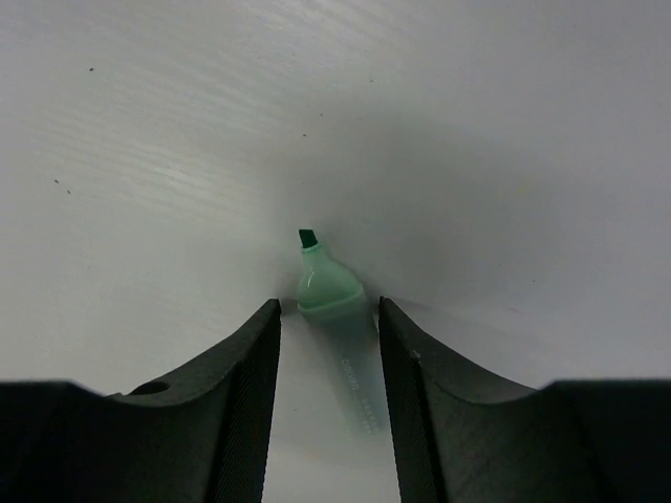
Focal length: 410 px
Question: Estimate how far from the lens the surface at 314,378 is.
(a) 5.4 cm
(b) 11.3 cm
(c) 7.8 cm
(d) 16.2 cm
Answer: (d) 16.2 cm

Question: Can you tell if the surface at 40,322 is closer to the camera than the surface at 237,368?
(a) Yes
(b) No
Answer: (b) No

Question: I'd like to know which is nearer the camera: the surface at 651,343 or the surface at 319,85.
(a) the surface at 651,343
(b) the surface at 319,85
Answer: (b) the surface at 319,85

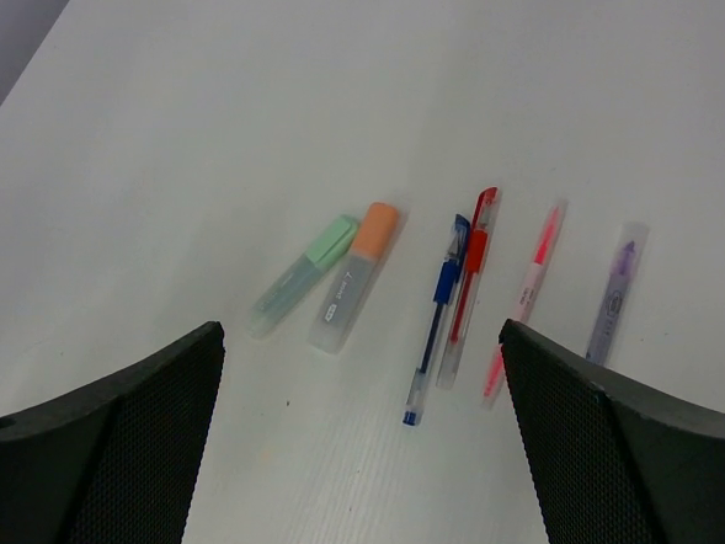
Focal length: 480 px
Question: Estimate how far from the lens the surface at 72,320 is.
(a) 94.4 cm
(b) 9.6 cm
(c) 20.5 cm
(d) 44.0 cm
Answer: (d) 44.0 cm

Question: Can you tell if the surface at 255,234 is closer to the camera than the surface at 84,110?
(a) Yes
(b) No
Answer: (a) Yes

Question: I'd like to know which is nearer the camera: the surface at 224,89 or the surface at 67,442.
(a) the surface at 224,89
(b) the surface at 67,442
Answer: (b) the surface at 67,442

